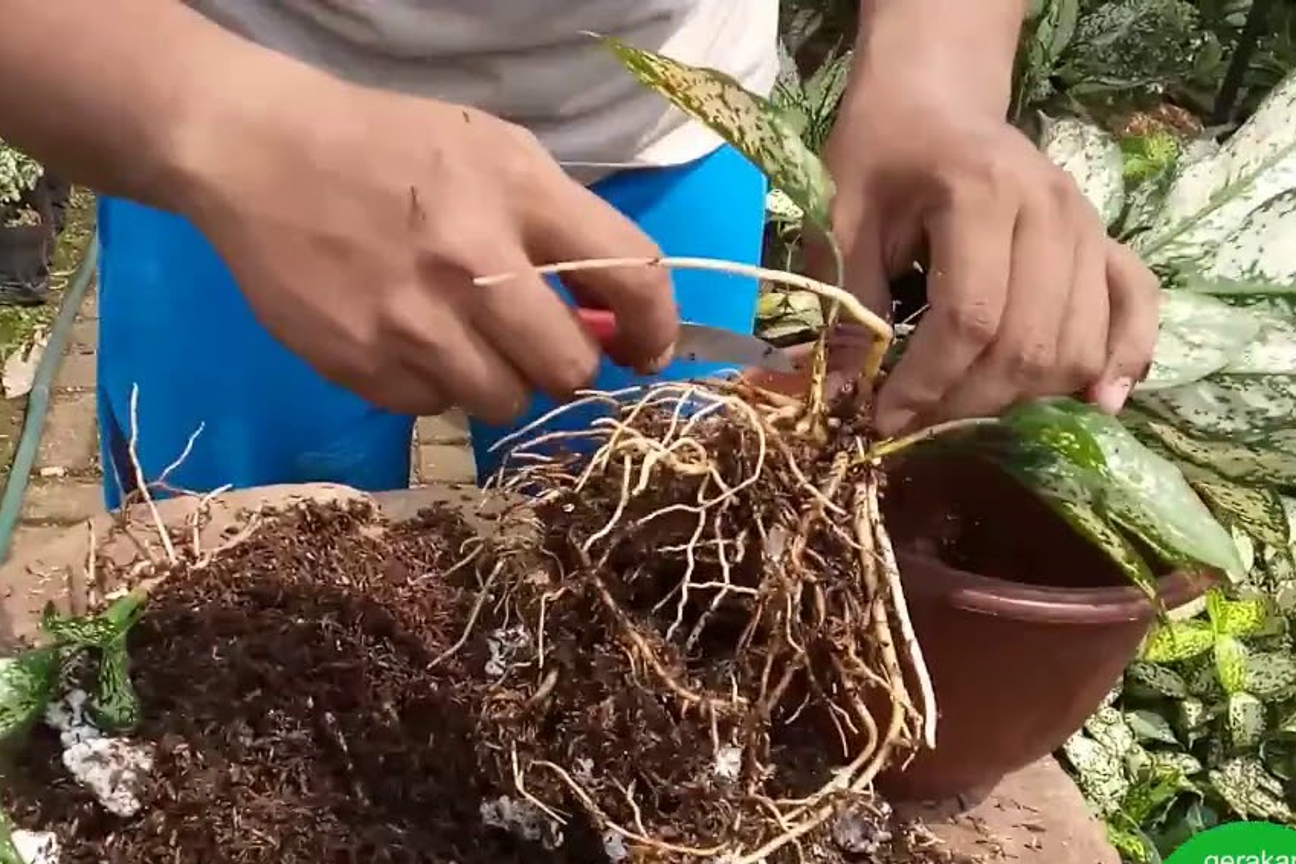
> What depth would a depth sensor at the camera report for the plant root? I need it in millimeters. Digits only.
607
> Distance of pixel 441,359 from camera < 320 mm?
nope
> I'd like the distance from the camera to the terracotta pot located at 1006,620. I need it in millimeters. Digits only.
604
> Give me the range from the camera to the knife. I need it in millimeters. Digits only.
636
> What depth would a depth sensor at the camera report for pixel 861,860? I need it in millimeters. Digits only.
646
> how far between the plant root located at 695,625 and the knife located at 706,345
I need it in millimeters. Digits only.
108
